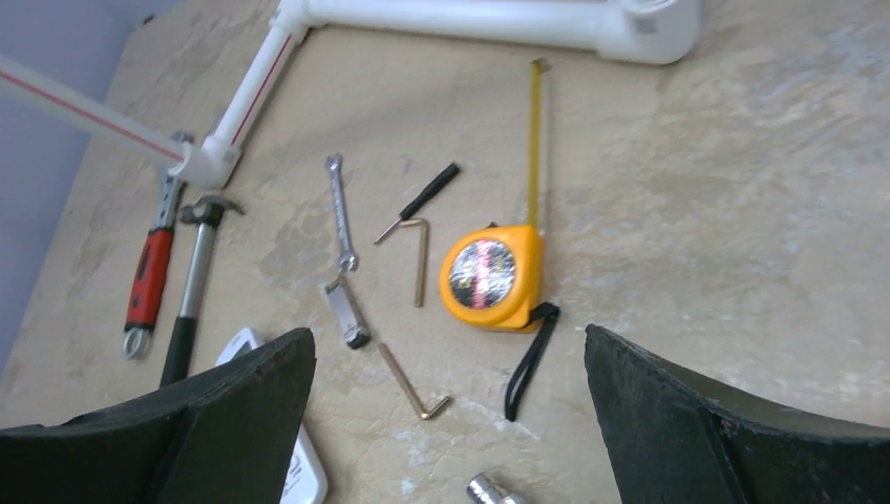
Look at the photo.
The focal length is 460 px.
Q: Compute the distance along the gripper's forward axis from the finger tips to the tape measure near (491, 275).
A: Around 3.1 inches
Q: how much left or right till im lined up with the tape measure near (491, 275)
A: Right 0.9 inches
